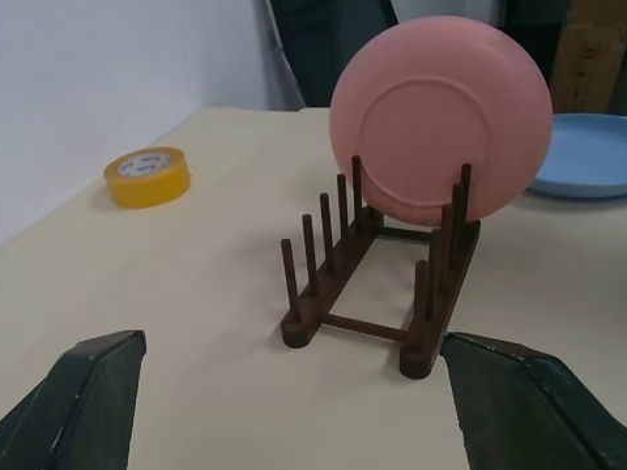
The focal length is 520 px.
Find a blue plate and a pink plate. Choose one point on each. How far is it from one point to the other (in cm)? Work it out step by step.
Blue plate: at (602, 157), depth ~ 55.2 cm
Pink plate: at (440, 93), depth ~ 36.4 cm
Offset in the image plane ~ 24.5 cm
Depth offset = 55.2 - 36.4 = 18.8 cm
Total distance = sqrt(offset in the image plane**2 + depth offset**2) = sqrt(24.5**2 + 18.8**2) = 30.9 cm
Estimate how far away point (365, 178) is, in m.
0.429
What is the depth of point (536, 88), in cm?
35.1
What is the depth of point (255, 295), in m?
0.458
